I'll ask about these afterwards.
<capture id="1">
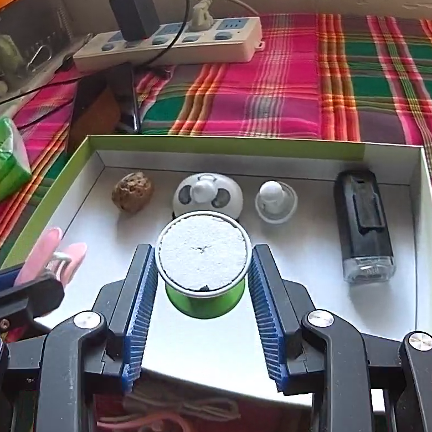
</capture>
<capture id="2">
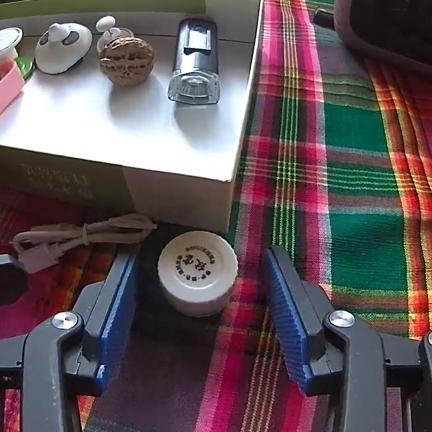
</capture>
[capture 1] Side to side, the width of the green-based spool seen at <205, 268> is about 32mm.
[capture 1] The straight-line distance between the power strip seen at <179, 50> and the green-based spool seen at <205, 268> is 313mm.
